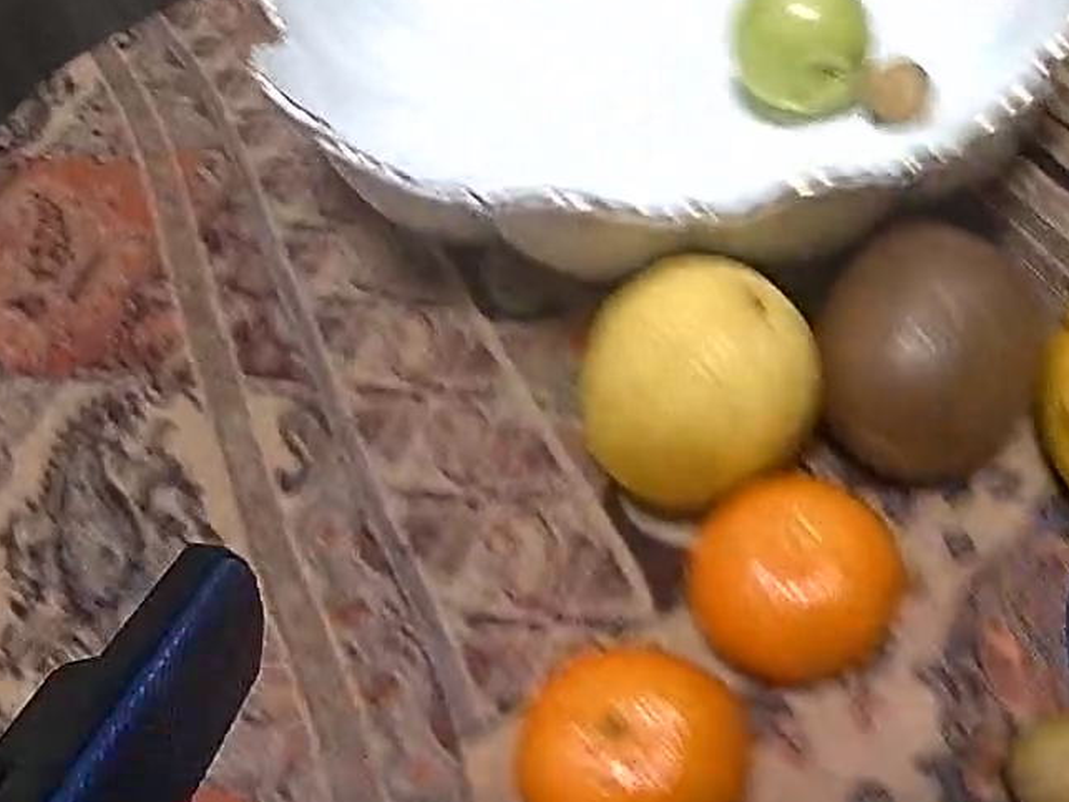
Operator: Along the viewing direction, how far away is the yellow fruit at [698, 366]?
a: 3.9 inches b: 2.6 inches c: 8.7 inches d: 5.8 inches
Robot: c
Operator: I'm about to grab the yellow fruit at [698, 366]. How wide is it?
a: 7.3 inches b: 13.2 inches c: 4.1 inches d: 2.3 inches
Robot: d
Operator: Ignore everything else; how wide is the brown kiwi-like fruit at [928, 327]?
a: 1.3 inches b: 0.7 inches c: 2.2 inches d: 0.4 inches
Robot: c
